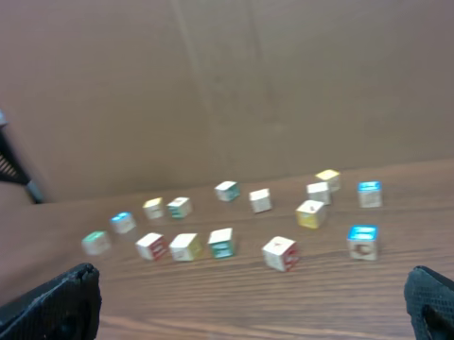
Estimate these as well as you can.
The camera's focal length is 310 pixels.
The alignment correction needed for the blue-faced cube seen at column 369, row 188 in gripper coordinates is 16.5 cm right and 15.2 cm down.
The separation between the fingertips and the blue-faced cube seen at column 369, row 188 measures 41.3 cm.
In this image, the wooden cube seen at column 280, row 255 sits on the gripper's right.
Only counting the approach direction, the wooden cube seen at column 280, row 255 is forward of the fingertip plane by 23.1 cm.
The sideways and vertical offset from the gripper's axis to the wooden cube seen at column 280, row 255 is 2.3 cm right and 18.5 cm down.
